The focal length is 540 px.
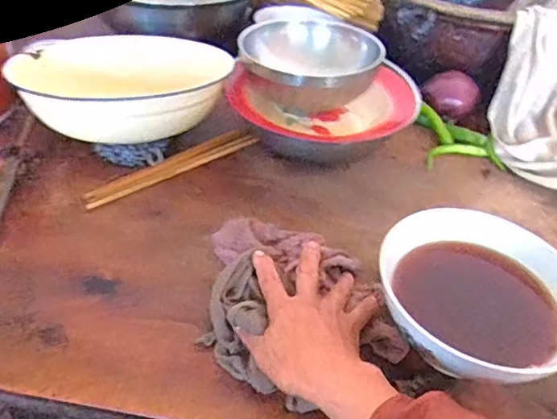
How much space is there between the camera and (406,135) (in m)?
0.708

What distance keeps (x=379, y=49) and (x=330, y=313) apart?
34.9 cm

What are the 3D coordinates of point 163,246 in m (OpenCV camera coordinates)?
(-0.116, 0.037, 0.547)

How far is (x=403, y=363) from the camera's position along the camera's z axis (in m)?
0.477

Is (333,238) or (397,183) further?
(397,183)

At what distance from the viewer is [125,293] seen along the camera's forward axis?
51.0 centimetres

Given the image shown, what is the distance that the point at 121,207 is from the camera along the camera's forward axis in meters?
0.575

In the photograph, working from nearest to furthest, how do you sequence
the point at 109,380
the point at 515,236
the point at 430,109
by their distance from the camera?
the point at 109,380
the point at 515,236
the point at 430,109

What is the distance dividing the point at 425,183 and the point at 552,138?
163 mm

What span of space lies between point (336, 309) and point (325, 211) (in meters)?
0.171

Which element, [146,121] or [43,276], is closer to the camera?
[43,276]

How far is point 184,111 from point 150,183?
10.3cm

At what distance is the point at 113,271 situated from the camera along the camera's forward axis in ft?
1.721

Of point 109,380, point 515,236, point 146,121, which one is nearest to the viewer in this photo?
point 109,380

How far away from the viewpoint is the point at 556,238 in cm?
60.8

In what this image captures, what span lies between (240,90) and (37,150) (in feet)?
0.821

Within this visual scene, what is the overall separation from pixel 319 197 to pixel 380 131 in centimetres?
10.1

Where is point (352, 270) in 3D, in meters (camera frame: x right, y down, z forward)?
(0.073, 0.060, 0.535)

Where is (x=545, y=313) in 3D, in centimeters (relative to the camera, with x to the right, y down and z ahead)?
(23.0, 8.9, 46.9)

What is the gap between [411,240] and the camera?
0.475 meters

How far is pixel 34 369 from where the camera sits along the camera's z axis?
17.80 inches

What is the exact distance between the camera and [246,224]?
0.559 meters

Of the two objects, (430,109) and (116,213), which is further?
(430,109)
